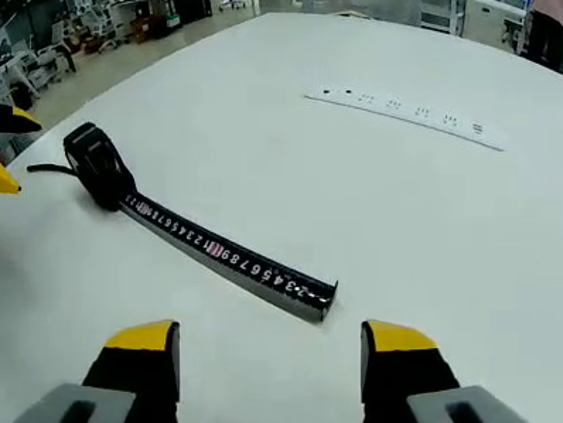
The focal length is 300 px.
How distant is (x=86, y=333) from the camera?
198mm

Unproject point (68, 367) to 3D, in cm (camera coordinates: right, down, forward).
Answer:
(-17.2, 13.4, 17.5)

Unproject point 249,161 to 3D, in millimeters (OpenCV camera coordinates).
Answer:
(-35, -54, 326)

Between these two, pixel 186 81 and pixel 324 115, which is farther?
pixel 186 81

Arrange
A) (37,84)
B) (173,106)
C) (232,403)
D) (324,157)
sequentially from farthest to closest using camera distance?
(37,84) → (173,106) → (324,157) → (232,403)

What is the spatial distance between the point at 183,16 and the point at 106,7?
1437mm

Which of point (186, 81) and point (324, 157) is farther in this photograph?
point (186, 81)

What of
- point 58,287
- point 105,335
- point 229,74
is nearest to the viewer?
point 105,335

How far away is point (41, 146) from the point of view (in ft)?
1.385

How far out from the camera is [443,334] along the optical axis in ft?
0.598

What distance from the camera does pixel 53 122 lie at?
2272 millimetres

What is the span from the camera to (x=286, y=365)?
183mm

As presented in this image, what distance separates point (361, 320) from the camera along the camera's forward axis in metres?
0.200

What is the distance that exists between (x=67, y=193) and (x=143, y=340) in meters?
0.336

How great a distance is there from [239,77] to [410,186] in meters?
0.367

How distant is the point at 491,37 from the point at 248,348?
3099 mm

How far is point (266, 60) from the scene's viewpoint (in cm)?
54.5

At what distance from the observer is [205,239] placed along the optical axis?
0.246 m

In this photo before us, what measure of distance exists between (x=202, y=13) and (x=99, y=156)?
17.991ft

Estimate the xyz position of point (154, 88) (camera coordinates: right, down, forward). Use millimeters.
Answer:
(-248, -236, 511)

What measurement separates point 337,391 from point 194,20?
18.421 feet

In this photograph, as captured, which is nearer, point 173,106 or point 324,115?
point 324,115

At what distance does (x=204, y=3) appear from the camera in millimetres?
4280
